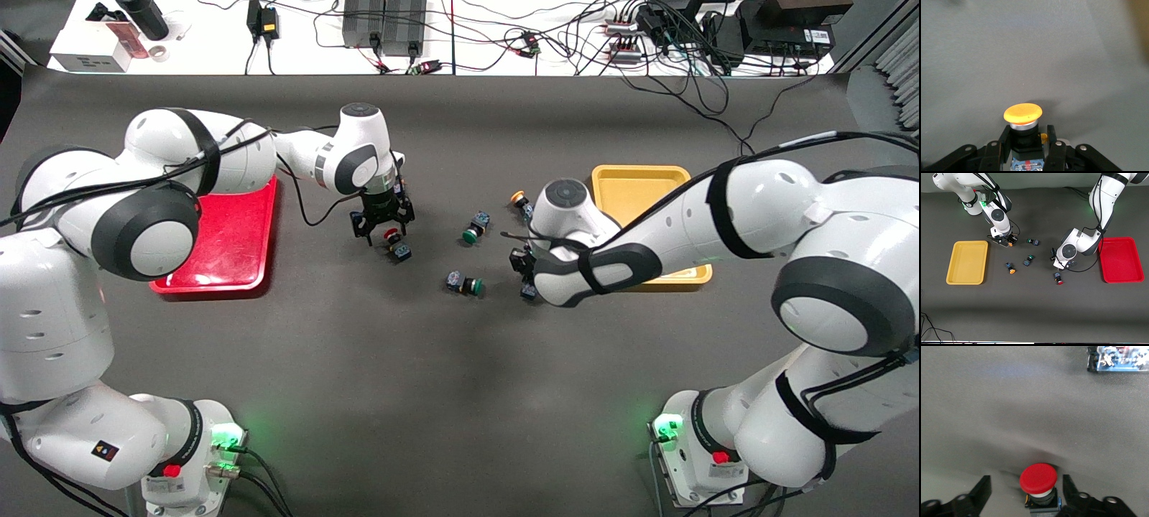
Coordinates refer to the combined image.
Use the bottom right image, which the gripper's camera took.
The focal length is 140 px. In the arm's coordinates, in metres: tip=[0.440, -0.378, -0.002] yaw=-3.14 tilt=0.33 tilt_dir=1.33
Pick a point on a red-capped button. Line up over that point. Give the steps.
Red-capped button: pixel (1038, 478)
Spot straight below the gripper: (1027, 485)
Gap right in the picture ≈ 0.015 m
Gap up in the picture ≈ 0.027 m
Picture right, in the arm's axes = (cos(yaw), sin(yaw)) = (cos(-3.14), sin(-3.14)) = (-1.000, -0.002)
Picture up, in the arm's axes = (-sin(yaw), cos(yaw)) = (0.002, -1.000)
Move = gap right × picture right + gap up × picture up = 0.015 × (-1.000, -0.002) + 0.027 × (0.002, -1.000) = (-0.015, -0.027) m
Target = tip + move = (0.440, -0.378) + (-0.015, -0.027) = (0.425, -0.405) m
Distance to move = √((-0.015)² + (-0.027)²) = 0.031 m
Lined up before the move (within 0.02 m)? 0.031 ≥ 0.02, so no
